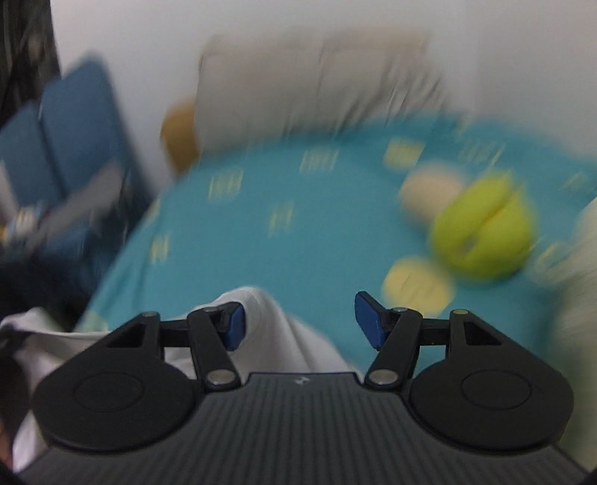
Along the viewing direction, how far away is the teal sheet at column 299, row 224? 37cm.
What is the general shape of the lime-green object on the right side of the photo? Rounded, roughly ball-like
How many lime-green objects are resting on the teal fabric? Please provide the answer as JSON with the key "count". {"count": 1}
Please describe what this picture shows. The picture shows a black two-jawed gripper in front of a bed covered with a teal patterned sheet, on which white fabric and a lime-green object rest, with pale cushions at the far end and blue seating to the left.
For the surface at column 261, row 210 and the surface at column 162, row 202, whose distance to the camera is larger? The surface at column 162, row 202.
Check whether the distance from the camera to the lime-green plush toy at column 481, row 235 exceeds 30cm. No.
